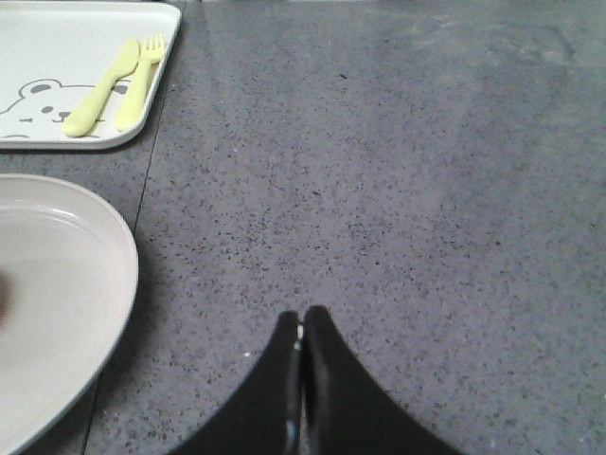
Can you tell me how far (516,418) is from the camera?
228 mm

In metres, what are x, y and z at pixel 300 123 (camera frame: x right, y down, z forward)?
(0.000, -0.080, 0.401)

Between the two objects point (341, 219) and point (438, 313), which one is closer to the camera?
point (438, 313)

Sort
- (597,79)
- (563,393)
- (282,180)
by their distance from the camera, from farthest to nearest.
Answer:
(597,79)
(282,180)
(563,393)

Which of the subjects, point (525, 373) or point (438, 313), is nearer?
point (525, 373)

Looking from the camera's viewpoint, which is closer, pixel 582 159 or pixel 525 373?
pixel 525 373

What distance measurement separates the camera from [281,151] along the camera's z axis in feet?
1.22

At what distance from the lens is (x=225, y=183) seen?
0.34m

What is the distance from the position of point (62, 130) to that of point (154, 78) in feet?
0.30

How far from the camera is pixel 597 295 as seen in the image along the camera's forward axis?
11.07 inches

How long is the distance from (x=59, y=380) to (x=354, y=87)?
0.34 m

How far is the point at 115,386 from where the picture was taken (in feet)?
0.77

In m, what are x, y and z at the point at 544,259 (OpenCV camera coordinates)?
(0.156, 0.027, 0.300)

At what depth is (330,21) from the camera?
0.56 metres

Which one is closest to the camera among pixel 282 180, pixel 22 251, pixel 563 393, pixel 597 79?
pixel 563 393

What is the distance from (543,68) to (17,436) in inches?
20.77

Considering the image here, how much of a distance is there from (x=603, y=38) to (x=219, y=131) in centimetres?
46.5

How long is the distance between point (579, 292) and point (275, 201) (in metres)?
0.20

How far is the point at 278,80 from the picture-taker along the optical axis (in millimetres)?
452

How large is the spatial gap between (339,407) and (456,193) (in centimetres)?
29.5

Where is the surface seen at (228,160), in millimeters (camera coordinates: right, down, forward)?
(-55, -43, 362)

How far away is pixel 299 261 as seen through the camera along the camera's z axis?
293 millimetres

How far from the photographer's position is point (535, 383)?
9.48 inches
